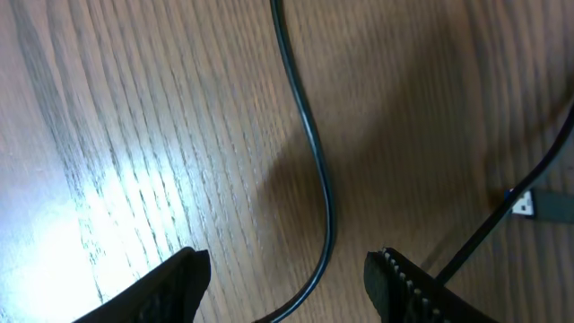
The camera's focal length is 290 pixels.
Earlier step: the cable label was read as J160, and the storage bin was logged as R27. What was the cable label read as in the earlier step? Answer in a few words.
J160
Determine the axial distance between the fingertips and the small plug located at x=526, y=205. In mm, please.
53
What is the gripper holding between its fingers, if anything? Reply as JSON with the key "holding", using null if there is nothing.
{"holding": null}
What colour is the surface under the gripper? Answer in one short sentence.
The surface is brown.
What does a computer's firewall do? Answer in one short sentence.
A firewall blocks or allows network traffic according to set rules.
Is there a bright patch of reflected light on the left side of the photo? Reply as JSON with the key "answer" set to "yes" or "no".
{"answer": "yes"}
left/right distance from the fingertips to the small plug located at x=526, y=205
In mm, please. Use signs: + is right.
123
